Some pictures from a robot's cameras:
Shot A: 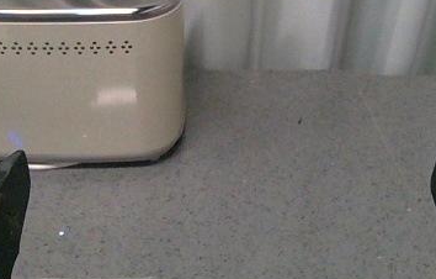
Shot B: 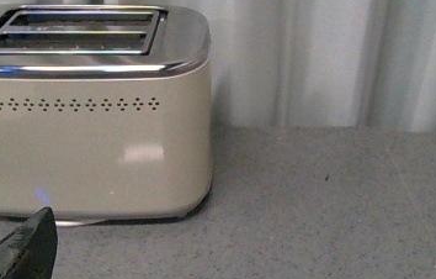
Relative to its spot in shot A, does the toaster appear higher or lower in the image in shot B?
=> Lower
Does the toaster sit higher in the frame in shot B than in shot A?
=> No
